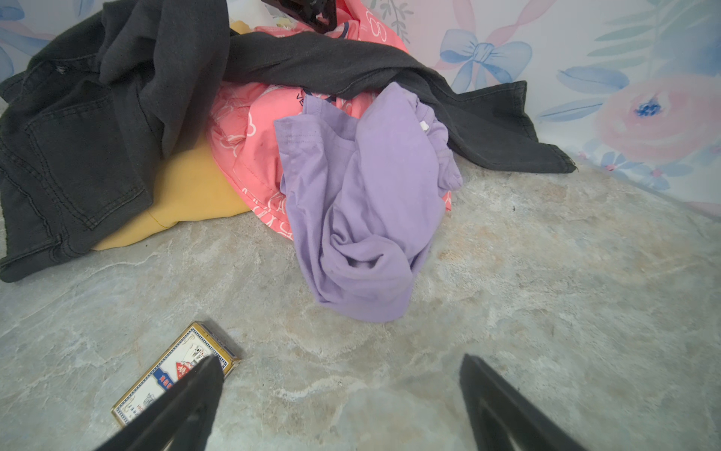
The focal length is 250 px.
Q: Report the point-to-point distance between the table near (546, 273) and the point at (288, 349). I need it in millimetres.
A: 338 mm
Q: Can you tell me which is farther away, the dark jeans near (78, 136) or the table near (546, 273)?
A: the table
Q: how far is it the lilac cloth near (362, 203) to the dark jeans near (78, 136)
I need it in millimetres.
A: 309 mm
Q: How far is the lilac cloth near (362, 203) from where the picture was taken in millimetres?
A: 267 mm
